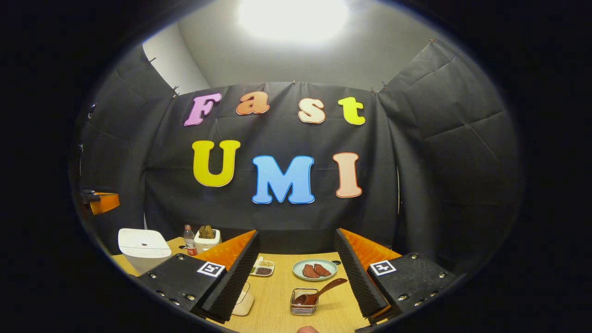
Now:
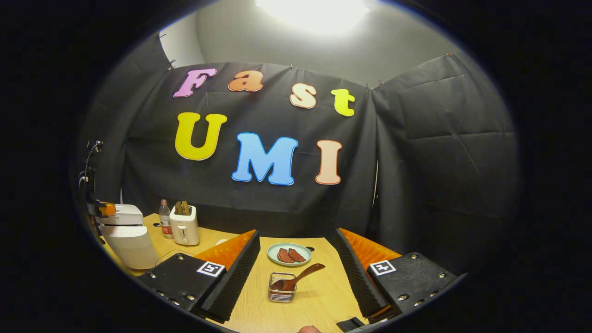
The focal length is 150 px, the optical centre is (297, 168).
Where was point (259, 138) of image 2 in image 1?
[274, 159]
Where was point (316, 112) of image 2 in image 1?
[327, 126]
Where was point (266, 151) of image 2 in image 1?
[283, 172]
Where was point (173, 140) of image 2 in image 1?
[191, 169]
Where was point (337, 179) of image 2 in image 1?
[359, 191]
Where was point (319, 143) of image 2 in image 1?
[335, 157]
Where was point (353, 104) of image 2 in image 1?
[362, 111]
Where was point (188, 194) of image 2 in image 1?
[212, 219]
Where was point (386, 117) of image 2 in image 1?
[397, 119]
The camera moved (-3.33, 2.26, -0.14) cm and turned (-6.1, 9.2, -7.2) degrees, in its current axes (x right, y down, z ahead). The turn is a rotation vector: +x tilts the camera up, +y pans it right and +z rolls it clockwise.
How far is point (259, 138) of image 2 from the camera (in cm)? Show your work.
Same point in image 1: (274, 159)
Lens distortion: too large to triangulate
Estimated depth: about 81.8 cm
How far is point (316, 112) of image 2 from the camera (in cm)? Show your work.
Same point in image 1: (327, 126)
Lens distortion: too large to triangulate
Estimated depth: about 92.1 cm
